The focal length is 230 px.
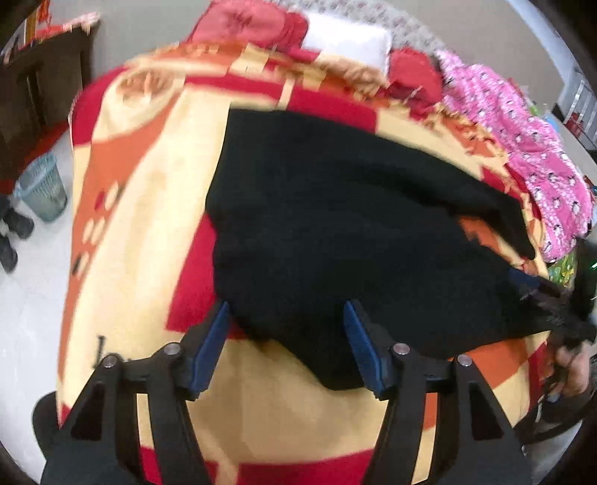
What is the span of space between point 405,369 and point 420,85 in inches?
36.93

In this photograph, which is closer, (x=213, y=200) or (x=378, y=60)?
(x=213, y=200)

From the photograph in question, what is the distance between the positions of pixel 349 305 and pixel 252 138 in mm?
166

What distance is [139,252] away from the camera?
0.138 metres

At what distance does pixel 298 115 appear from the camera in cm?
21.6

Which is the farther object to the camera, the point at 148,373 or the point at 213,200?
the point at 213,200

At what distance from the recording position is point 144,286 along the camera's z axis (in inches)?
5.02

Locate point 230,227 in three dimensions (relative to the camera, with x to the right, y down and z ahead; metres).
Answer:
(-0.037, -0.011, 0.152)

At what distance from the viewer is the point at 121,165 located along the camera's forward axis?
10.01 inches

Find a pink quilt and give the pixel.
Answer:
(529, 157)

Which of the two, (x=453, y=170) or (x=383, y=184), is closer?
(x=383, y=184)

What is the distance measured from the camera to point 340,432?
0.343ft

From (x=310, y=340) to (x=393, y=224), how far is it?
0.415 ft

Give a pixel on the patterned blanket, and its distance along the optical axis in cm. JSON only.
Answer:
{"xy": [141, 194], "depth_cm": 16.1}

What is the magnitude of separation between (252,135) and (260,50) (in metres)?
0.578

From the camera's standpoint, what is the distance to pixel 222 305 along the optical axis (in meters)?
0.112

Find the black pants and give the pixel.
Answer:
[355, 231]

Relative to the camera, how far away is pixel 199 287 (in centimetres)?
13.9

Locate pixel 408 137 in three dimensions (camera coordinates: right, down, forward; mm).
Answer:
(173, -151, 266)

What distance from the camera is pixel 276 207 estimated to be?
0.536 ft
